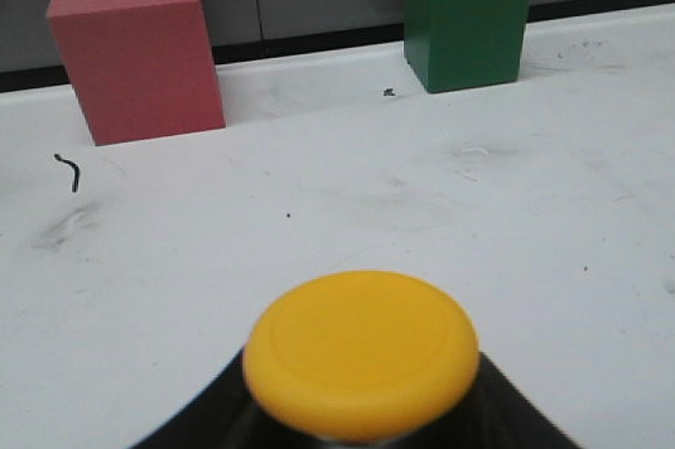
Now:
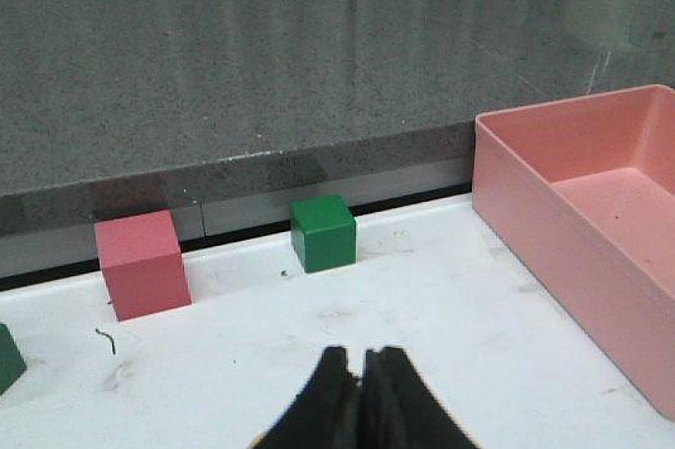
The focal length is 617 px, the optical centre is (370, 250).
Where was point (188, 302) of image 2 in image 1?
[220, 123]
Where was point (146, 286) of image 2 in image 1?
[139, 75]
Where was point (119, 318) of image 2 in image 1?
[97, 140]
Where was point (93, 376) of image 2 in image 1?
[27, 222]
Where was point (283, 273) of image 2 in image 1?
[387, 91]
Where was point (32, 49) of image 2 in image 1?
out of view
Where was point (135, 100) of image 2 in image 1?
out of view
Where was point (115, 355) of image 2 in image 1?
[76, 193]
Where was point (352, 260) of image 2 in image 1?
[512, 77]
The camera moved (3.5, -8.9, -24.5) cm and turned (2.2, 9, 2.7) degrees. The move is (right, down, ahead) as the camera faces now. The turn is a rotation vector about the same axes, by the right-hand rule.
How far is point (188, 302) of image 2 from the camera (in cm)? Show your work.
In image 1: (220, 123)
Lens distortion: small
Corrected for the turn = (220, 123) rotated by (-2.2, -9, -2.7) degrees = (108, 151)
Shift in y = 151 - 302 = -151 px
Pixels from centre = 151 - 250 = -99 px
Depth = (focal length * move down - pixels from centre * move ahead) / shift = (617 * (-8.9) - (-99) * (-24.5)) / (-151) = (-5491.3 - 2425.5) / (-151) = -7916.8 / (-151) = 52.4 cm
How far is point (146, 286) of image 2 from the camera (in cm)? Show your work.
In image 1: (139, 75)
Lens distortion: small
Corrected for the turn = (139, 75) rotated by (-2.2, -9, -2.7) degrees = (15, 102)
Shift in y = 102 - 286 = -184 px
Pixels from centre = 102 - 250 = -148 px
Depth = (focal length * move down - pixels from centre * move ahead) / shift = (617 * (-8.9) - (-148) * (-24.5)) / (-184) = (-5491.3 - 3626) / (-184) = -9117.3 / (-184) = 49.6 cm
